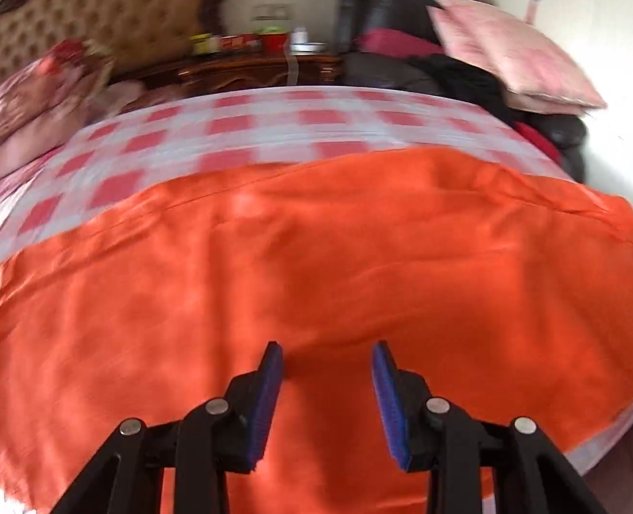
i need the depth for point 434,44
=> 0.839 m.
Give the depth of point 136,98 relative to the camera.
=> 0.981 m.
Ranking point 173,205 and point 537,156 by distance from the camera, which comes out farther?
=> Point 537,156.
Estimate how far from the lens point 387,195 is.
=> 0.199 m.
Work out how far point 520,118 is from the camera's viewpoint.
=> 0.634 m.
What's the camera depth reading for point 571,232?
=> 0.200 m.
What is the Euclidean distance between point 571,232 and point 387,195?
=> 0.186 m.
